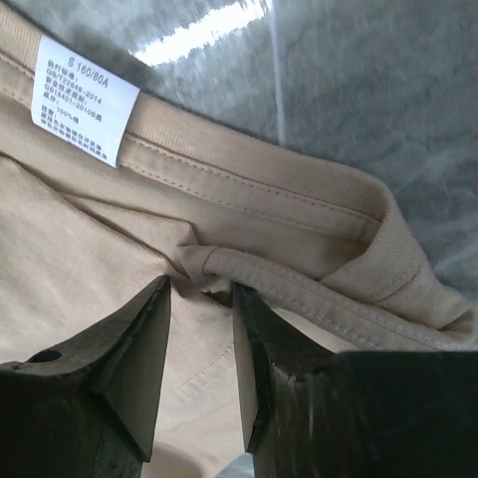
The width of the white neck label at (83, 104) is 3 centimeters.
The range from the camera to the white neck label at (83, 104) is 12 centimeters.
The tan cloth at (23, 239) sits 16 centimeters from the camera.
